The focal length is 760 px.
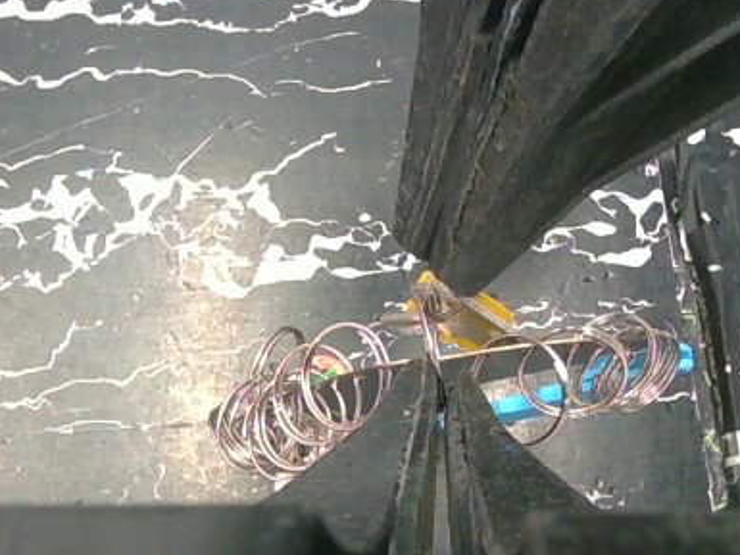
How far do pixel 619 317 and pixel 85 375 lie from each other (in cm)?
22.9

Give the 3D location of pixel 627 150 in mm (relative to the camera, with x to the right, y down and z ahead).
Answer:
(43, -21, 121)

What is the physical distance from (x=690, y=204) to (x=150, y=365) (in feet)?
0.849

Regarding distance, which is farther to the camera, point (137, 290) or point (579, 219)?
point (579, 219)

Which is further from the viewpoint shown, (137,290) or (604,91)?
(137,290)

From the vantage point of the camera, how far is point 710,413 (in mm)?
327

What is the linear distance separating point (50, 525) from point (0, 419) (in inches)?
11.99

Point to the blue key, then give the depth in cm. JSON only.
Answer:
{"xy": [541, 396], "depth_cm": 32.3}

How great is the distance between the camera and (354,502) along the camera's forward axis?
0.081 m

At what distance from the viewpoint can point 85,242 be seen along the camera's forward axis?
0.329m

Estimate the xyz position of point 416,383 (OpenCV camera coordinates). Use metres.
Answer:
(0.008, 0.018, 0.131)

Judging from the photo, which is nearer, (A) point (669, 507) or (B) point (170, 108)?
(A) point (669, 507)

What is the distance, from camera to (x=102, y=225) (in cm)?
33.2

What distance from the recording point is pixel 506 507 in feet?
0.254

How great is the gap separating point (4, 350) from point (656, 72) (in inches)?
11.35

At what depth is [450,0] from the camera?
101mm

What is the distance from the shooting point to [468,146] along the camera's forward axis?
11.5 centimetres

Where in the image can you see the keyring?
(296, 394)

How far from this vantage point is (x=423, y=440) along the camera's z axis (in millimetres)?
105
